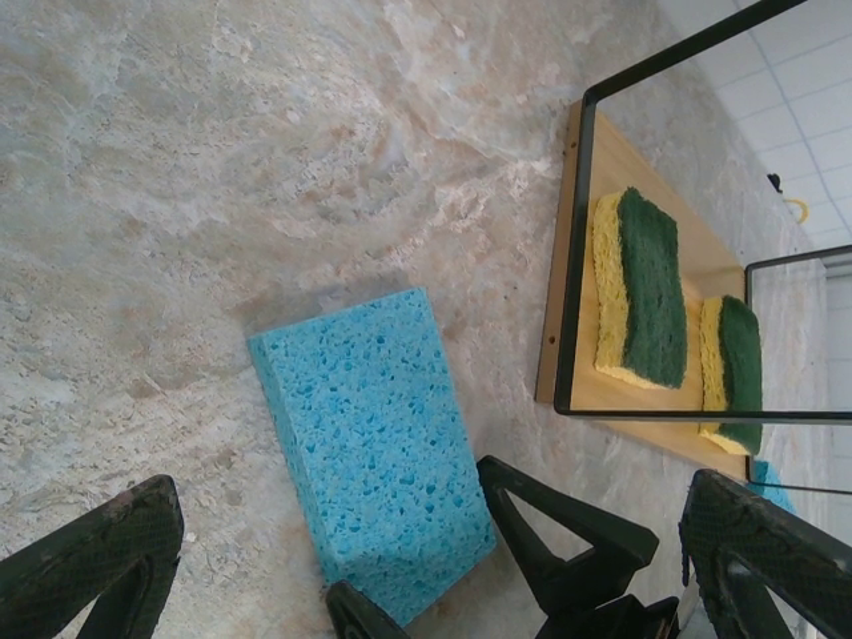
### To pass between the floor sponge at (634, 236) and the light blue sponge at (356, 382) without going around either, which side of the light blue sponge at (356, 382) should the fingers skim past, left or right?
Right

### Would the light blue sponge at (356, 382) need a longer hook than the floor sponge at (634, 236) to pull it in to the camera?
No

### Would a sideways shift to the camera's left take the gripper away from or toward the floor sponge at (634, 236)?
Away from

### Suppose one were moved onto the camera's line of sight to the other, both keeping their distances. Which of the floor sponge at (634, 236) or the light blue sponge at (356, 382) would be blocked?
The floor sponge

